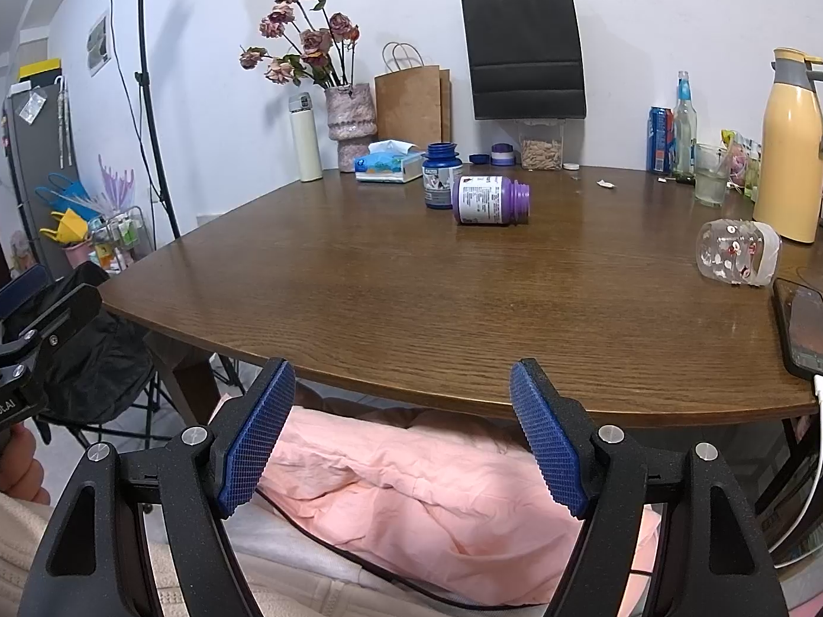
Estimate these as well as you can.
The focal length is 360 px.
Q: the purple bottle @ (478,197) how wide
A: 6.3 cm.
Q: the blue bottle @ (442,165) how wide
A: 5.7 cm.
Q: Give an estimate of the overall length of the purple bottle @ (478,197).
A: 10.0 cm.
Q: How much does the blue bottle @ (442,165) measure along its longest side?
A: 10.2 cm.
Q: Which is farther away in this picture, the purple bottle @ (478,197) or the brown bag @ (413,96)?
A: The brown bag.
